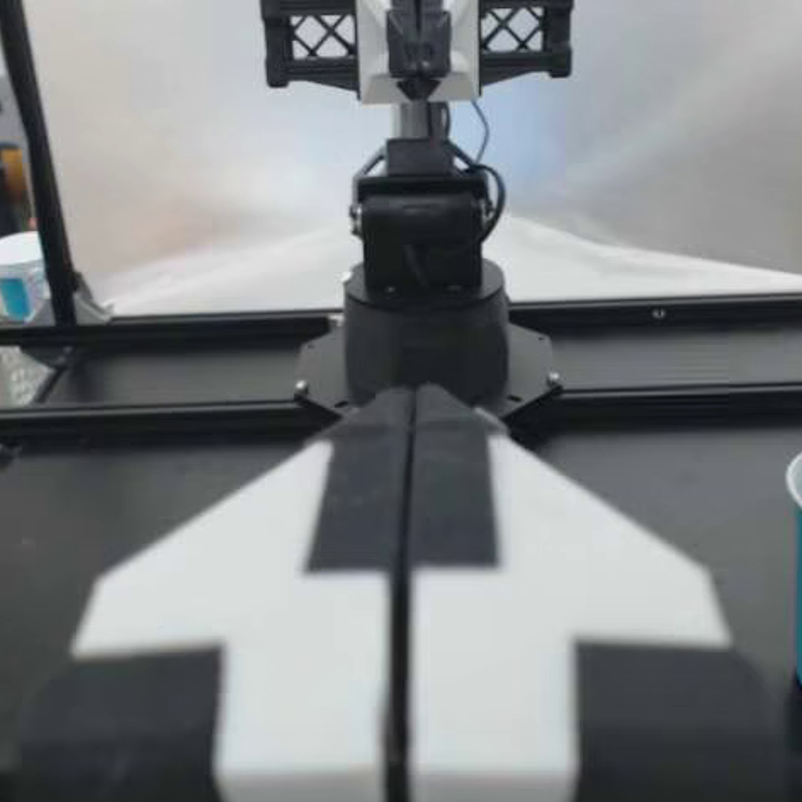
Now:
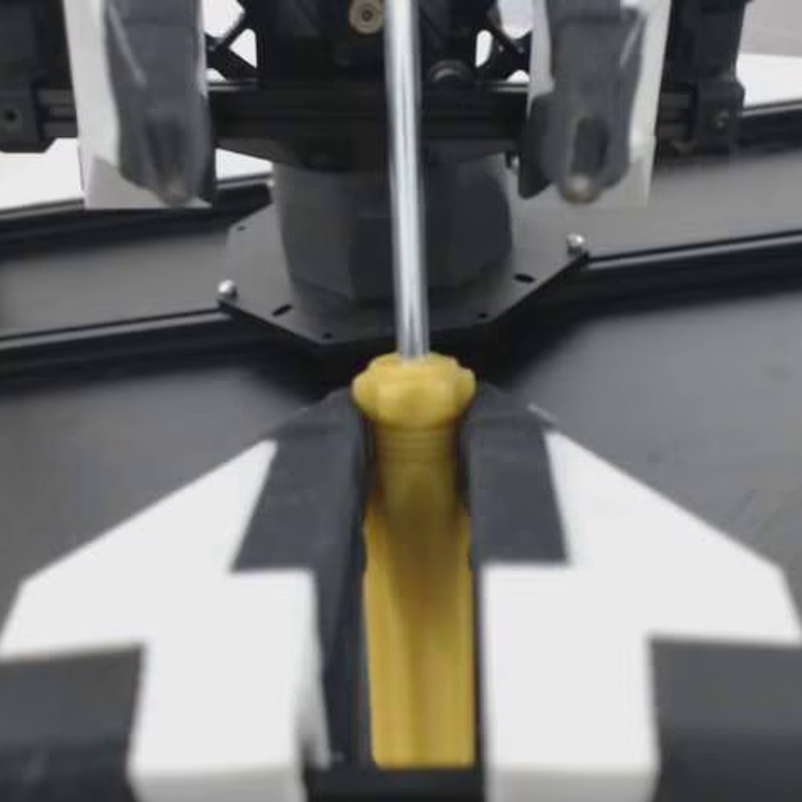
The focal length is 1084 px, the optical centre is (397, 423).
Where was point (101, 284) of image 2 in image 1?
[199, 377]
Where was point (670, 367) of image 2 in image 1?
[611, 469]
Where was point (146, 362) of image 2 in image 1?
[236, 434]
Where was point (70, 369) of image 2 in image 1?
[180, 433]
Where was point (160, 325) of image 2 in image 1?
[249, 408]
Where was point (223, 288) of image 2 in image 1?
[299, 385]
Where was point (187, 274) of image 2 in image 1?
[265, 376]
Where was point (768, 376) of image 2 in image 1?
[679, 480]
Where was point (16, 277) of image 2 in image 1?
[134, 367]
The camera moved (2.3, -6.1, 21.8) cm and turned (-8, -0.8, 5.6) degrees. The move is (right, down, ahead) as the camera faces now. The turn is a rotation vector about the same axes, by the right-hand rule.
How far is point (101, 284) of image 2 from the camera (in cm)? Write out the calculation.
Same point in image 1: (199, 377)
Lens distortion: small
Without the rotation = (199, 377) rotated by (8, 0.8, -5.6) degrees = (201, 243)
Parallax in x = 201 − 101 = 100 px
Pixels from centre = 201 − 397 = -196 px
Depth = (focal length × move right − pixels from centre × move ahead) ÷ parallax = (1084 × 2.3 − (-196) × 21.8) ÷ 100 = (2493.2 − (-4272.8)) ÷ 100 = 6766 ÷ 100 = 67.7 cm
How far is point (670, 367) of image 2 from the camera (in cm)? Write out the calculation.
Same point in image 1: (611, 469)
Lens distortion: small
Without the rotation = (611, 469) rotated by (8, 0.8, -5.6) degrees = (624, 295)
Parallax in y = 295 − 367 = -72 px
Pixels from centre = 295 − 423 = -128 px
Depth = (focal length × move down − pixels from centre × move ahead) ÷ parallax = (1084 × (-6.1) − (-128) × 21.8) ÷ (-72) = (-6612.4 − (-2790.4)) ÷ (-72) = -3822 ÷ (-72) = 53.1 cm
